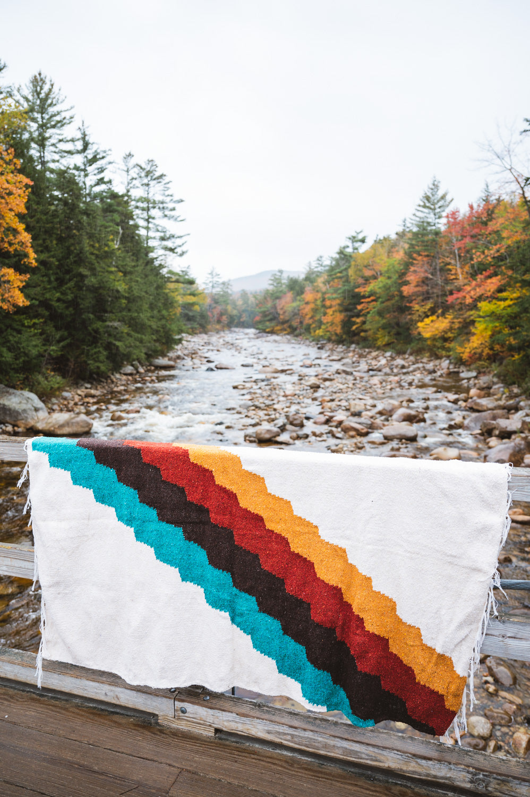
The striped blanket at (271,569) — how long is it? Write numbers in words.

six feet

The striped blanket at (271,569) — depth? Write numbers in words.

six feet

